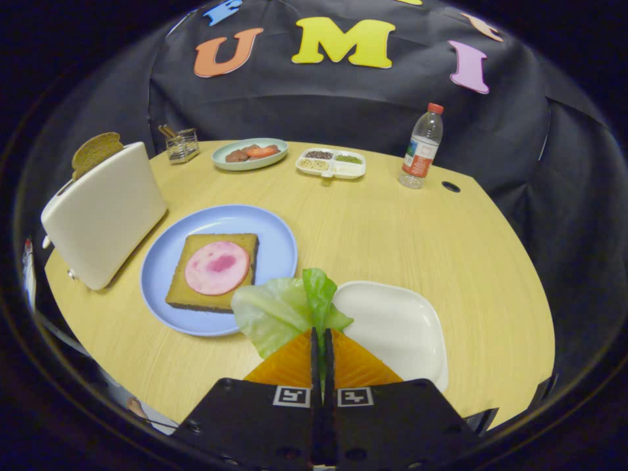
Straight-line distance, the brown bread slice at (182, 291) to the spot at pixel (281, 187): 294 mm.
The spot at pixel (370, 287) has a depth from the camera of 234 mm.
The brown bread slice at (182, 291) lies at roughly 193 mm from the camera.
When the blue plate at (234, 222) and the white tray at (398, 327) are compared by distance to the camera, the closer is the white tray.
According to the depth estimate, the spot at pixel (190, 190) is 392 mm from the camera.
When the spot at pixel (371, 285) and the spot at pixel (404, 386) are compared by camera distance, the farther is the spot at pixel (371, 285).
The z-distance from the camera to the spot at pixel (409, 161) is 402 mm.
